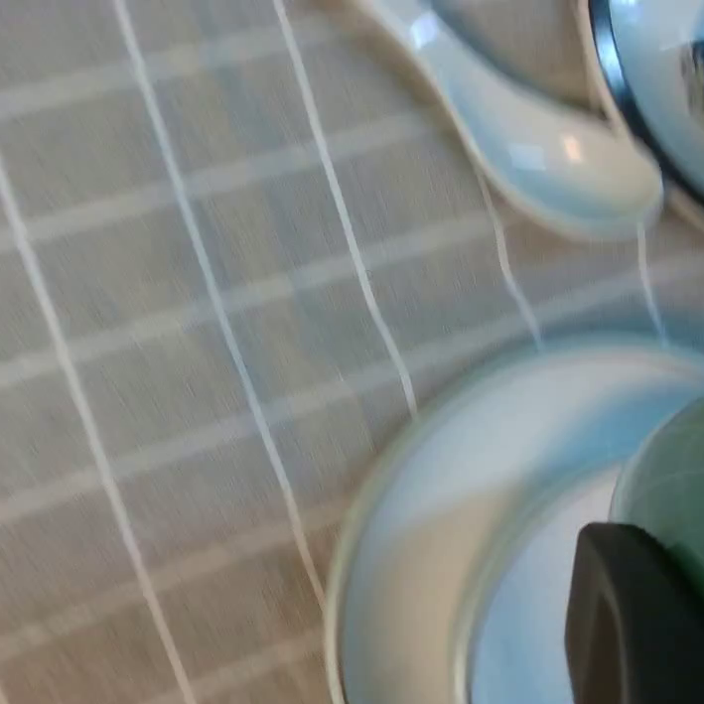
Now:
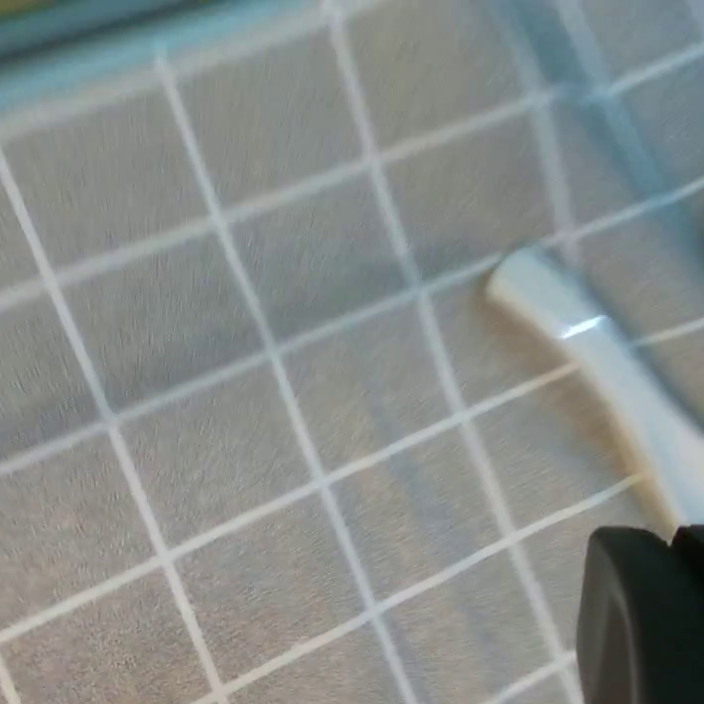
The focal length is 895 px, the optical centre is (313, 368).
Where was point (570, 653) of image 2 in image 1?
[364, 254]
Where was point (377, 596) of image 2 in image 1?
[183, 169]
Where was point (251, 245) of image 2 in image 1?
out of view
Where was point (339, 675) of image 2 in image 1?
[138, 236]
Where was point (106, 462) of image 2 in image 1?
out of view
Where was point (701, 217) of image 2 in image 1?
out of view
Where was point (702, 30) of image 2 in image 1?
out of view
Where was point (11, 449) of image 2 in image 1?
out of view
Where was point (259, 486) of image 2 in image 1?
[70, 45]
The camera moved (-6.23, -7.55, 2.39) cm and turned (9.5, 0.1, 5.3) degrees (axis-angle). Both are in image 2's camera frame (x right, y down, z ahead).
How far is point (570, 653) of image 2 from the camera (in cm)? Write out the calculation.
Match in image 1: (364, 254)
Lens distortion: small
With the camera's turn undone = (364, 254) rotated by (-9.5, -0.1, -5.3) degrees = (358, 399)
Parallax in y = 399 - 653 = -254 px
Pixels from centre = 399 - 368 = 31 px
Depth = (focal length * move down - pixels from centre * move ahead) / parallax = (895 * (-7.55) - 31 * 2.39) / (-254) = (-6757.25 - 74.09) / (-254) = -6831.34 / (-254) = 26.9 cm
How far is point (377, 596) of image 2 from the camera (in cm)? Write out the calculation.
Match in image 1: (183, 169)
Lens distortion: small
With the camera's turn undone = (183, 169) rotated by (-9.5, -0.1, -5.3) degrees = (174, 333)
Parallax in y = 333 - 596 = -263 px
Pixels from centre = 333 - 368 = -35 px
Depth = (focal length * move down - pixels from centre * move ahead) / parallax = (895 * (-7.55) - (-35) * 2.39) / (-263) = (-6757.25 - (-83.65)) / (-263) = -6673.6 / (-263) = 25.4 cm
